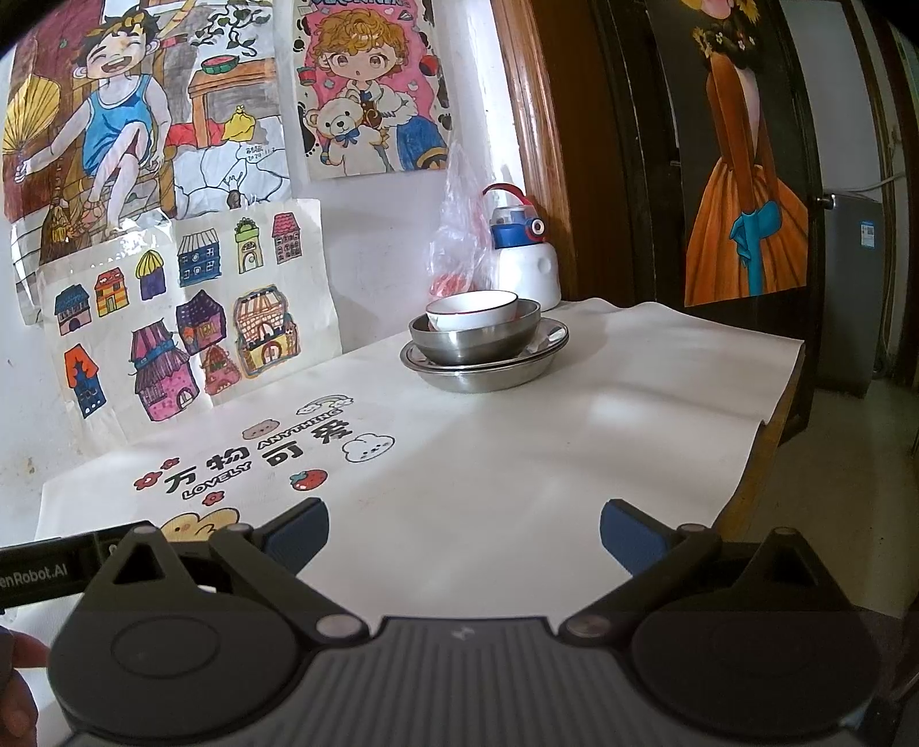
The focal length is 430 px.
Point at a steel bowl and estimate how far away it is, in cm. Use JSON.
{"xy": [495, 343], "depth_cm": 36.2}
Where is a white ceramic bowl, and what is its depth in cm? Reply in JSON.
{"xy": [486, 312], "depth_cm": 36.3}
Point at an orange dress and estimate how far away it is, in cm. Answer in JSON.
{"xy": [741, 185], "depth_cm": 76.6}
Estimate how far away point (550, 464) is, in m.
0.26
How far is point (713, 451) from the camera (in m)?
0.23
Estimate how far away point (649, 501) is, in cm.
21.2
